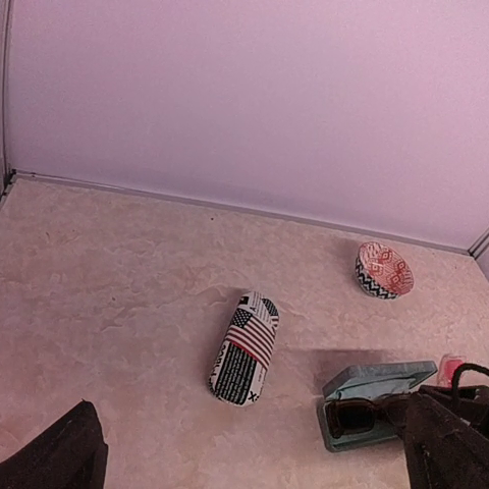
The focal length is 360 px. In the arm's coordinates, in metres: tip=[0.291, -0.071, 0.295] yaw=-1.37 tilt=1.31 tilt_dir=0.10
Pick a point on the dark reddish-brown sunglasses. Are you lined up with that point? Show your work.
Dark reddish-brown sunglasses: pixel (356, 416)
Going straight down, the gripper lands: below the picture
Gap right in the picture ≈ 0.234 m
Gap up in the picture ≈ 0.117 m
Picture right, in the arm's axes = (cos(yaw), sin(yaw)) = (cos(-1.37), sin(-1.37)) = (0.199, -0.980)
Picture up, in the arm's axes = (-sin(yaw), cos(yaw)) = (0.980, 0.199)
Move = gap right × picture right + gap up × picture up = 0.234 × (0.199, -0.980) + 0.117 × (0.980, 0.199) = (0.161, -0.206) m
New position = tip + move = (0.291, -0.071) + (0.161, -0.206) = (0.452, -0.277) m
Distance to move = √(0.161² + (-0.206)²) = 0.261 m
Lined up (within 0.02 m)? 0.261 ≥ 0.02, so no
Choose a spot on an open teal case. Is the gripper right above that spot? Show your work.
Open teal case: pixel (377, 379)
Going straight down, the gripper lands: below the picture
Gap right in the picture ≈ 0.239 m
Gap up in the picture ≈ 0.144 m
Picture right, in the arm's axes = (cos(yaw), sin(yaw)) = (cos(-1.37), sin(-1.37)) = (0.199, -0.980)
Picture up, in the arm's axes = (-sin(yaw), cos(yaw)) = (0.980, 0.199)
Move = gap right × picture right + gap up × picture up = 0.239 × (0.199, -0.980) + 0.144 × (0.980, 0.199) = (0.189, -0.206) m
New position = tip + move = (0.291, -0.071) + (0.189, -0.206) = (0.480, -0.277) m
Distance to move = √(0.189² + (-0.206)²) = 0.280 m
Lined up (within 0.02 m)? 0.280 ≥ 0.02, so no
